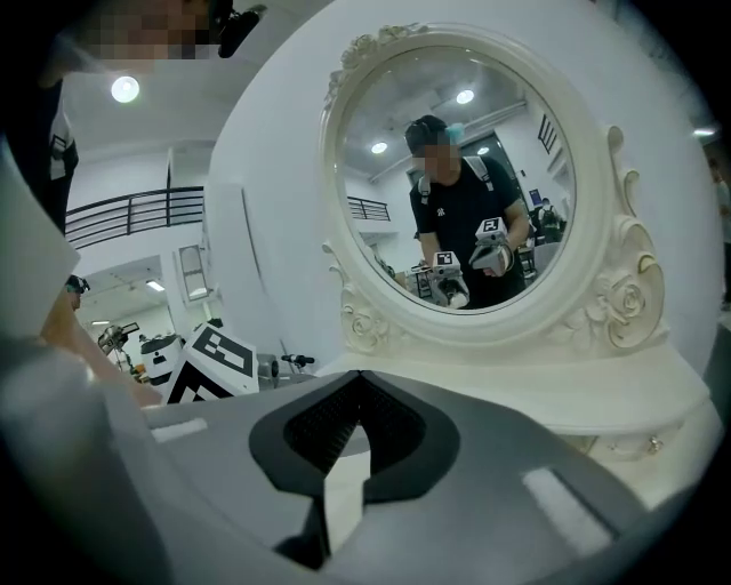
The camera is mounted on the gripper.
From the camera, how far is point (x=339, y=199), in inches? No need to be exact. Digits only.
16
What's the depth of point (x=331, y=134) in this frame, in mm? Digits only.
340
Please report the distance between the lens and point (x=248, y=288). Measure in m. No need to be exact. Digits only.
0.91
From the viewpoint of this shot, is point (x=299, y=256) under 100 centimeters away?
Yes
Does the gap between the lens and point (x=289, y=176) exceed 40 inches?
No
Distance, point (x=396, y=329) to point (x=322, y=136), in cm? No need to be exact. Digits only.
50
